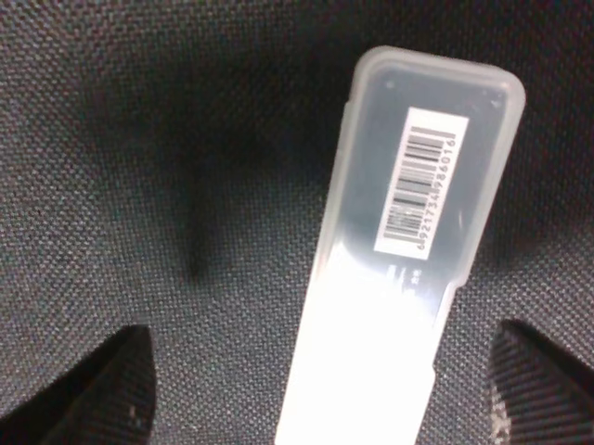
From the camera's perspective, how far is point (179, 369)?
16.4 centimetres

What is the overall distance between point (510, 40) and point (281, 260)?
0.251 feet

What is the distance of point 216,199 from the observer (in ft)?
0.472

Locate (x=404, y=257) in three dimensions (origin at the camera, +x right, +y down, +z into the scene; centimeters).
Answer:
(2.4, 0.7, 13.4)

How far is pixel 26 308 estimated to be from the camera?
0.156 metres

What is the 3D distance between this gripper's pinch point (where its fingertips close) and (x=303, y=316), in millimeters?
24

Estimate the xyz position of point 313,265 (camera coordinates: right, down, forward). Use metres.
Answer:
(0.003, 0.010, 0.143)

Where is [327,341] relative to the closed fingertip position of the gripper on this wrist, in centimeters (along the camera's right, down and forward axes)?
(0.3, -0.1, 2.0)

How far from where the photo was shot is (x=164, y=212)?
14.5cm

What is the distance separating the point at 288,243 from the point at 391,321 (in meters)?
0.033

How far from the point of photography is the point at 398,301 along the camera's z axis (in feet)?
0.456

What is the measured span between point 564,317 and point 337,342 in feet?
0.212

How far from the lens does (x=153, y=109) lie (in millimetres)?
136

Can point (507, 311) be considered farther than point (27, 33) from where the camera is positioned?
Yes

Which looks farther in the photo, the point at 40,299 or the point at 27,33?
the point at 40,299

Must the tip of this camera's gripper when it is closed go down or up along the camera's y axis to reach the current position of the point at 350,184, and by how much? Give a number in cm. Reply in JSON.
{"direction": "up", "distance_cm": 4.0}

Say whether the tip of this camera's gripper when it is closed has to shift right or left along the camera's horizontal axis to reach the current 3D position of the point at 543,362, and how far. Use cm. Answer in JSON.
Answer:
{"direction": "right", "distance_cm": 3.9}

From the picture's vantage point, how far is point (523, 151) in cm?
13.8

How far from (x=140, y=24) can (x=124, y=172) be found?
0.036 meters

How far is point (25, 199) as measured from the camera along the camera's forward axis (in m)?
0.144

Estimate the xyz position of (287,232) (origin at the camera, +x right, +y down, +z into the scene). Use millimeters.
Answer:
(-4, 2, 147)

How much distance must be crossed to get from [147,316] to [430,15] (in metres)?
0.106

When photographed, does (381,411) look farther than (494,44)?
Yes

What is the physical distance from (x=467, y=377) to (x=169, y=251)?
0.302 feet

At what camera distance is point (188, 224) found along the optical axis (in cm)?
14.7
